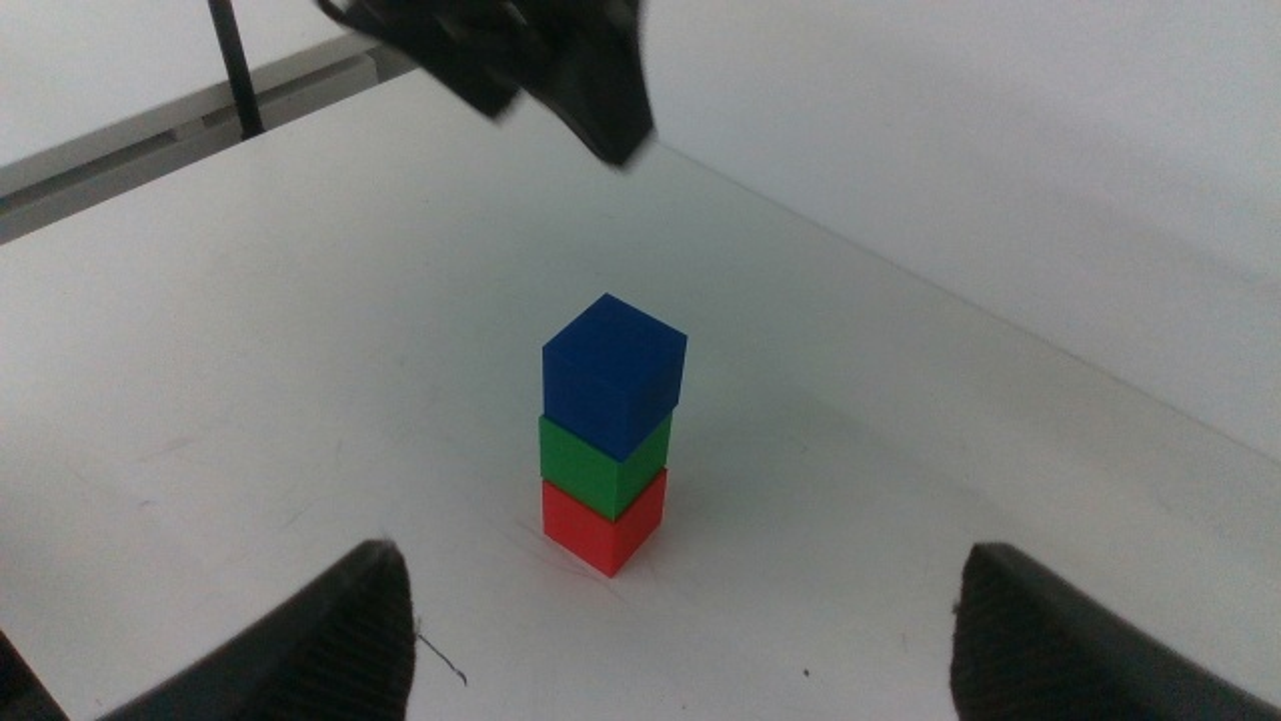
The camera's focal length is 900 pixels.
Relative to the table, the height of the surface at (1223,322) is 0.076 metres.
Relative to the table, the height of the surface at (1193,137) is 0.180 metres.
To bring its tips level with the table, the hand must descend 0.337 metres.
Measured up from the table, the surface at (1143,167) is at 0.150 metres.
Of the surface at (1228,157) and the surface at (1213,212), the surface at (1213,212) is lower.
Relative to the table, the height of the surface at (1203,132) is 0.184 metres.
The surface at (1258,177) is 0.172 metres above the table.
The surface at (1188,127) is 0.184 metres above the table.
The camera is 0.443 metres above the table.
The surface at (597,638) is 0.000 metres above the table.
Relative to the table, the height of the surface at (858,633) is 0.000 metres.
